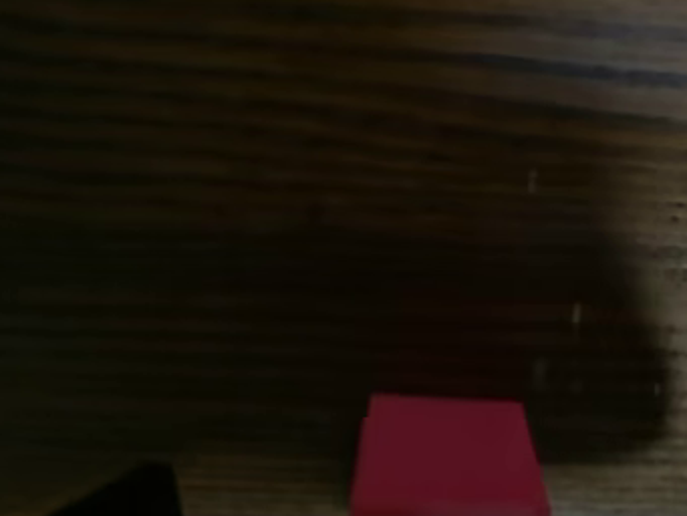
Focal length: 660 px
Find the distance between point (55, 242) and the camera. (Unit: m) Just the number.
0.106

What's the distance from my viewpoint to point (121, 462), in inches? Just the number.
4.6

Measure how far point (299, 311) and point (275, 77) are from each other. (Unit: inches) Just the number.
1.4

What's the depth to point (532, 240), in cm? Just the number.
9.7

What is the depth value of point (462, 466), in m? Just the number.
0.088

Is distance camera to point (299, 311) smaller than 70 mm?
no

